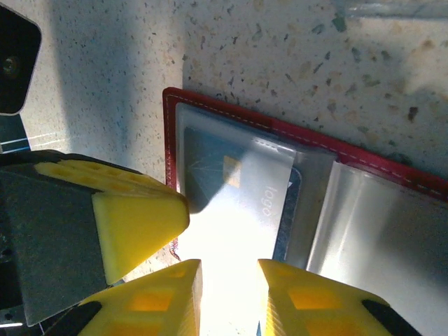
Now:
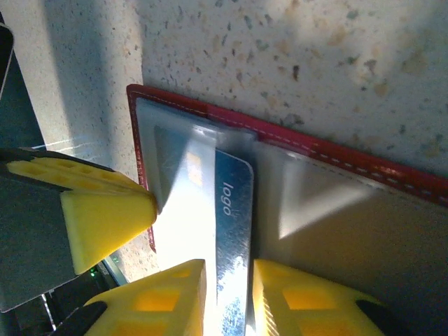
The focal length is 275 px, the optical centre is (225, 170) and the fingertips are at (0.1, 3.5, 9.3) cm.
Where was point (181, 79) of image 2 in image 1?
[246, 98]
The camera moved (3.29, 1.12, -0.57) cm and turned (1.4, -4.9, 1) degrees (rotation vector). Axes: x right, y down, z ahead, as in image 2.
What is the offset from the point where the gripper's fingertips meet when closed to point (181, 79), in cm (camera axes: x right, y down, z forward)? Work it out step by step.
Same point in image 1: (246, 98)
Lens distortion: small
Corrected for the turn = (246, 98) rotated by (-1.4, 4.9, -1) degrees = (268, 104)
Shift in x = 268 - 181 = 87 px
Pixels from centre = 268 - 225 = 43 px
Depth = (focal length * move right - pixels from centre * move ahead) / shift = (275 * 3.29 - 43 * (-0.57)) / 87 = (904.75 - (-24.51)) / 87 = 929.26 / 87 = 10.7 cm
Right of the camera = (x - centre x) * depth / focal length = (181 - 225) * 10.7 / 275 = -1.7 cm
Down from the camera = (y - centre y) * depth / focal length = (79 - 170) * 10.7 / 275 = -3.5 cm
Offset = (right, down, depth) - fingertips = (-1.7, -3.5, 10.7) - (0.1, 3.5, 9.3) = (-1.8, -7.0, 1.4) cm
Between the fingers? no
